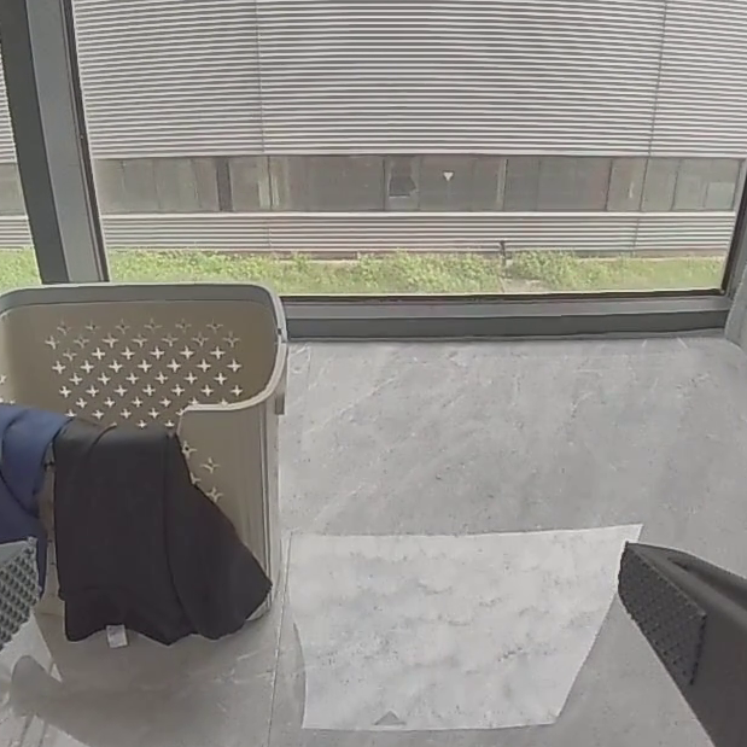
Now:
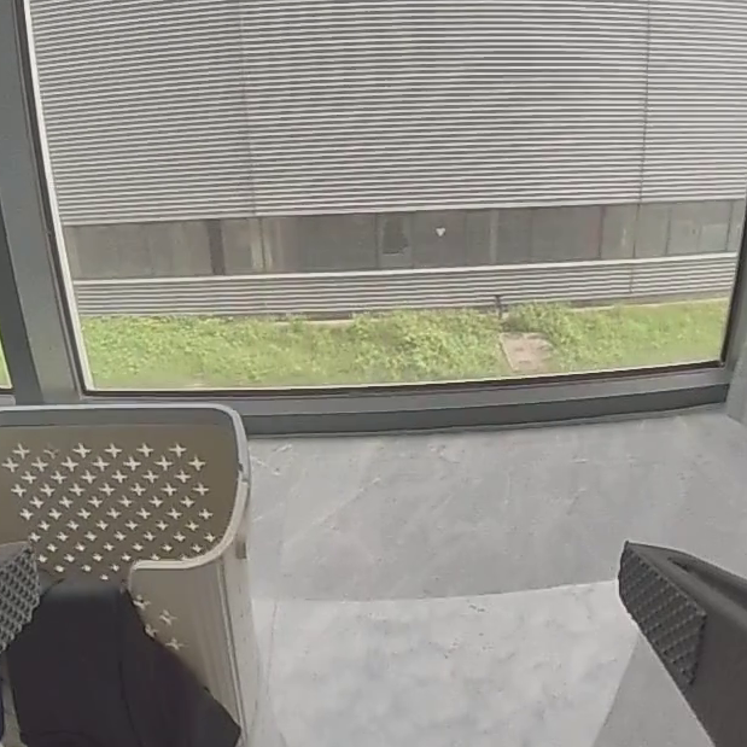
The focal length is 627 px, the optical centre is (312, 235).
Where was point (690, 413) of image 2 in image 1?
[691, 335]
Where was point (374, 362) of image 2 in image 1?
[382, 289]
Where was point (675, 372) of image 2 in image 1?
[677, 297]
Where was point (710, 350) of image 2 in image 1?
[711, 282]
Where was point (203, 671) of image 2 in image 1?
[239, 523]
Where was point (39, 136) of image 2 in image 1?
[74, 50]
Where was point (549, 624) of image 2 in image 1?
[553, 513]
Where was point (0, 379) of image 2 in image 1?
[29, 281]
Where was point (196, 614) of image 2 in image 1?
[236, 464]
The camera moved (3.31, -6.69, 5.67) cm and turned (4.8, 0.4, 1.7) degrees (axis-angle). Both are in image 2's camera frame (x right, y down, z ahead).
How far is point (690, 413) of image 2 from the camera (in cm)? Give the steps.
Same point in image 1: (691, 335)
Lens distortion: too large to triangulate
Depth by eye ≈ 115.7 cm
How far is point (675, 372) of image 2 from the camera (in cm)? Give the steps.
Same point in image 1: (677, 297)
Lens distortion: too large to triangulate
Depth by eye ≈ 122.6 cm
